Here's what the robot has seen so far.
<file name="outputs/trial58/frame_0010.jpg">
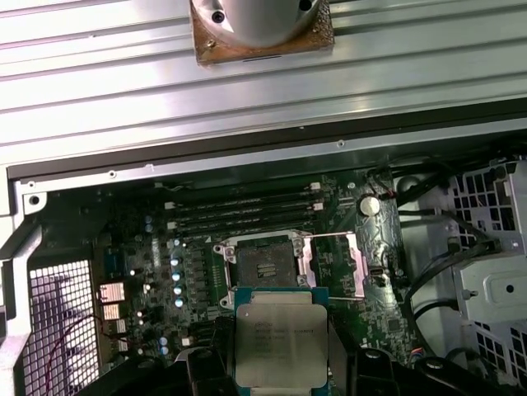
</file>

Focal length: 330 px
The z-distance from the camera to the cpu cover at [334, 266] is 33.5 cm.
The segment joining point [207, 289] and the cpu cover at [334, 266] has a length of 13.1 cm.
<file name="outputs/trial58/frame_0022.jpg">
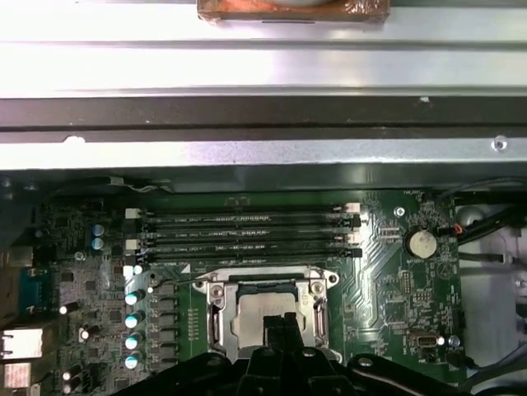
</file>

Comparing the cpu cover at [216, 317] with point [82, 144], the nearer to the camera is point [82, 144].
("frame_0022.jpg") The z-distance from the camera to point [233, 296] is 22.1 cm.
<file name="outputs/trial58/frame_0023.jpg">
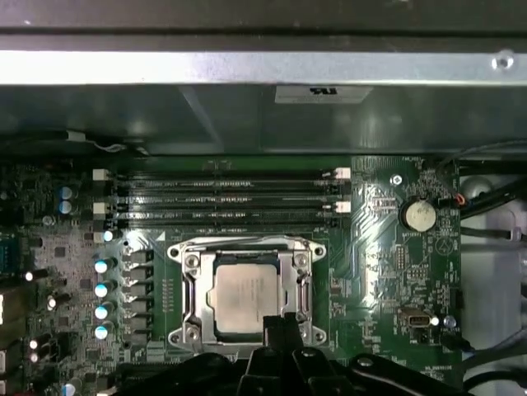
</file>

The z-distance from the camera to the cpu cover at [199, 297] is 20.7 cm.
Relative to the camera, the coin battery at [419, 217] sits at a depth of 21.1 cm.
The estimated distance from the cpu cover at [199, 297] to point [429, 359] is 15.7 cm.
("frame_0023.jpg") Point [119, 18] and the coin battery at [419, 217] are 20.2 cm apart.
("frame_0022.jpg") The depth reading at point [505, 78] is 27.1 cm.
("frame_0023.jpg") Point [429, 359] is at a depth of 21.6 cm.
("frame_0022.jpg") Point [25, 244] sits 20.2 cm from the camera.
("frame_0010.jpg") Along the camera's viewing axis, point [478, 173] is 29.8 cm out.
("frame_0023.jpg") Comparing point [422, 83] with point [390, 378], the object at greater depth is point [390, 378].
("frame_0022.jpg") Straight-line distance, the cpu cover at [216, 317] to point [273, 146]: 16.8 cm.
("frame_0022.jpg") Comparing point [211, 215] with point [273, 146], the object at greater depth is point [211, 215].
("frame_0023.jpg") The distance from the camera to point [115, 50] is 6.5 cm.
